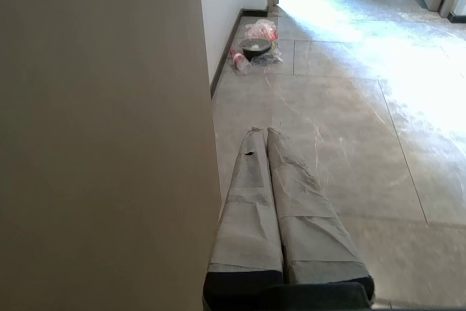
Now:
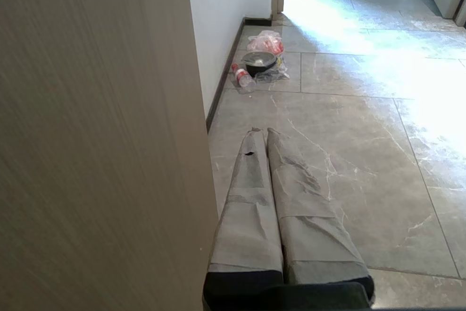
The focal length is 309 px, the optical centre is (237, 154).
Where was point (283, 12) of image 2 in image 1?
[278, 5]
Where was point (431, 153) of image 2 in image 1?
[410, 125]
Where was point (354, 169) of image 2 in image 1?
[340, 138]
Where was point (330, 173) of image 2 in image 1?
[318, 141]
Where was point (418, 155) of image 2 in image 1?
[398, 127]
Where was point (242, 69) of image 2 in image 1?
[239, 53]
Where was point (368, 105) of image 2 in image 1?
[355, 86]
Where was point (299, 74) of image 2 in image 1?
[292, 59]
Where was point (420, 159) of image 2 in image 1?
[400, 130]
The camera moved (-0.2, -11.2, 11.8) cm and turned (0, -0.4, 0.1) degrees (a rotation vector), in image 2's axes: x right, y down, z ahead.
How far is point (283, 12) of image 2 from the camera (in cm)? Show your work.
In image 1: (278, 5)
Lens distortion: small
Without the rotation = (278, 5) rotated by (0, 0.4, -0.1) degrees = (280, 5)
Disparity in y = 5 - 12 = -7 px, too small to triangulate
Depth ≈ 213.9 cm
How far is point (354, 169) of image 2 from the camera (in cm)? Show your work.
In image 1: (340, 138)
Lens distortion: small
Without the rotation = (340, 138) rotated by (0, 0.4, -0.1) degrees = (342, 138)
Disparity in y = 138 - 169 = -31 px
Pixels from centre = 138 - 154 = -16 px
Depth = (focal length · move down - pixels from centre · move ahead) / disparity = (309 · (-11.2) - (-16) · 11.8) / (-31) = (-3460.8 - (-188.8)) / (-31) = -3272 / (-31) = 105.5 cm
